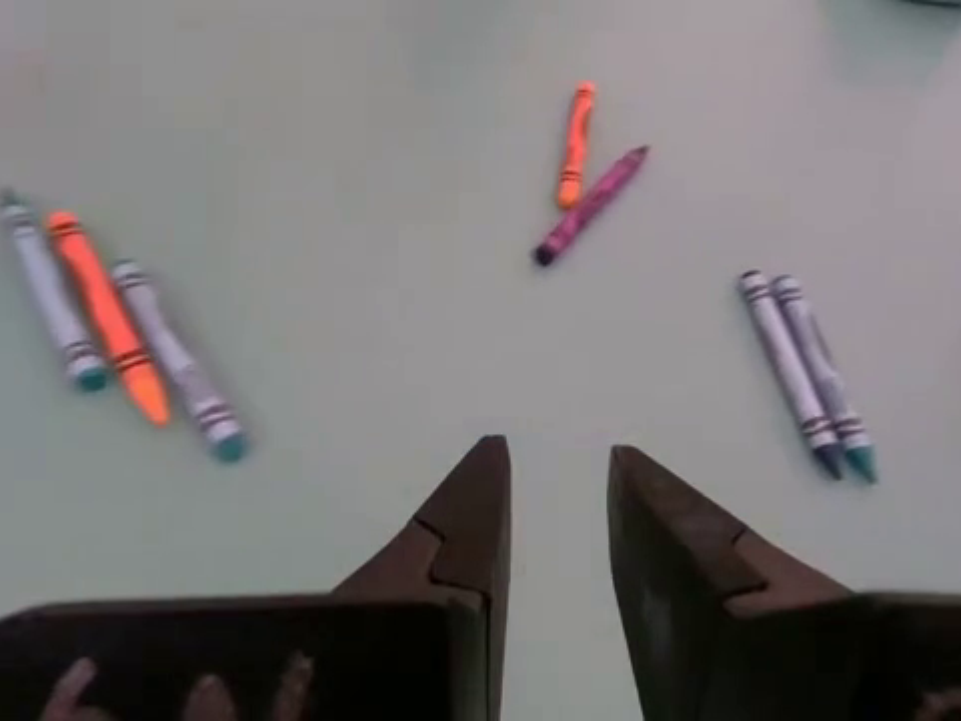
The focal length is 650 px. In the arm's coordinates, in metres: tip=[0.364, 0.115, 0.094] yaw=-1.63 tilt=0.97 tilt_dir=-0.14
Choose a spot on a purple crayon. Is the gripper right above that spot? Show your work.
Purple crayon: at (603, 191)
Going straight down, the gripper lands at: (498, 616)
Gap right in the image ≈ 0.042 m
Gap up in the image ≈ 0.171 m
Image right, in the arm's axes = (cos(yaw), sin(yaw)) = (cos(-1.63), sin(-1.63)) = (-0.059, -0.998)
Image up, in the arm's axes = (-sin(yaw), cos(yaw)) = (0.998, -0.059)
Move = gap right × image right + gap up × image up = 0.042 × (-0.059, -0.998) + 0.171 × (0.998, -0.059) = (0.168, -0.052) m
Target = tip + move = (0.364, 0.115) + (0.168, -0.052) = (0.532, 0.063) m
Distance to move = √(0.168² + (-0.052)²) = 0.176 m
Lined up (within 0.02 m)? 0.176 ≥ 0.02, so no
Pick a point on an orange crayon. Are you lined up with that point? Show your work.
Orange crayon: at (127, 353)
Going straight down, the gripper lands at: (498, 616)
Gap right in the image ≈ -0.119 m
Gap up in the image ≈ 0.070 m
Image right, in the arm's axes = (cos(yaw), sin(yaw)) = (cos(-1.63), sin(-1.63)) = (-0.059, -0.998)
Image up, in the arm's axes = (-sin(yaw), cos(yaw)) = (0.998, -0.059)
Move = gap right × image right + gap up × image up = -0.119 × (-0.059, -0.998) + 0.070 × (0.998, -0.059) = (0.077, 0.115) m
Target = tip + move = (0.364, 0.115) + (0.077, 0.115) = (0.441, 0.230) m
Distance to move = √(0.077² + 0.115²) = 0.138 m
Lined up (within 0.02 m)? 0.138 ≥ 0.02, so no
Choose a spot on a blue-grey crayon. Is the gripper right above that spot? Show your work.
Blue-grey crayon: at (755, 287)
Going straight down, the gripper lands at: (498, 616)
Gap right in the image ≈ 0.104 m
Gap up in the image ≈ 0.128 m
Image right, in the arm's axes = (cos(yaw), sin(yaw)) = (cos(-1.63), sin(-1.63)) = (-0.059, -0.998)
Image up, in the arm's axes = (-sin(yaw), cos(yaw)) = (0.998, -0.059)
Move = gap right × image right + gap up × image up = 0.104 × (-0.059, -0.998) + 0.128 × (0.998, -0.059) = (0.122, -0.111) m
Target = tip + move = (0.364, 0.115) + (0.122, -0.111) = (0.486, 0.004) m
Distance to move = √(0.122² + (-0.111)²) = 0.165 m
Lined up (within 0.02 m)? 0.165 ≥ 0.02, so no
